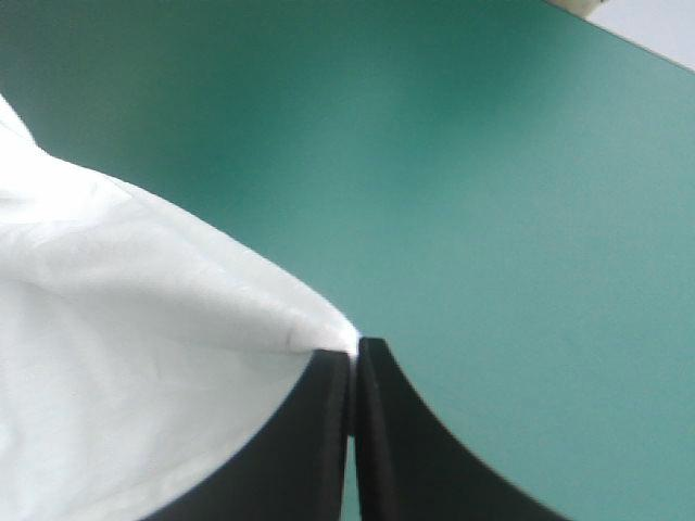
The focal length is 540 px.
Query: How much extra depth does point [421, 96] have over point [328, 443]? Use a full sentence.
Result: How much farther point [421, 96] is than point [328, 443] from the camera: 0.342 m.
Query: Point [510, 367] or point [535, 89], which one's closer? Use a full sentence.
Result: Of point [535, 89] and point [510, 367], the shallower in depth is point [510, 367].
Query: depth from camera for point [404, 331]
Use a full sentence.
Result: Point [404, 331] has a depth from the camera of 0.340 m.
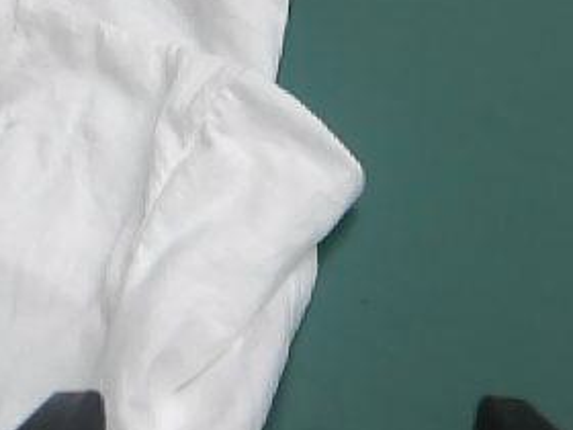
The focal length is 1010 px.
Query: depth from camera for point [438, 256]
Use a full sentence.
Result: Point [438, 256] has a depth from the camera of 0.406 m.
